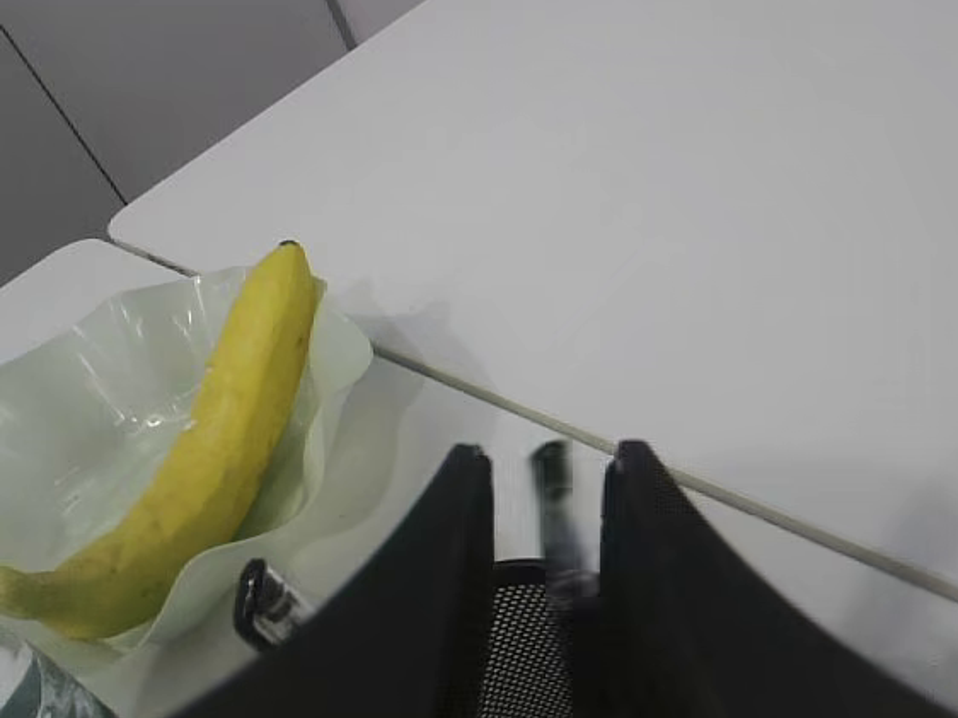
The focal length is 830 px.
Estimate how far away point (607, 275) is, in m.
0.45
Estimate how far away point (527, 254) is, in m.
0.48
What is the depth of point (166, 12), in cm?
121.1
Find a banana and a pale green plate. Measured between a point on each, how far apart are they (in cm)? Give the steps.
Banana: pixel (224, 428), depth ≈ 36.7 cm
Pale green plate: pixel (86, 394), depth ≈ 43.1 cm
Difference across the image ≈ 9.5 cm
Depth difference = 43.1 − 36.7 = 6.4 cm
Total distance = √(difference across the image² + depth difference²) = √(9.5² + 6.4²) = 11.5 cm
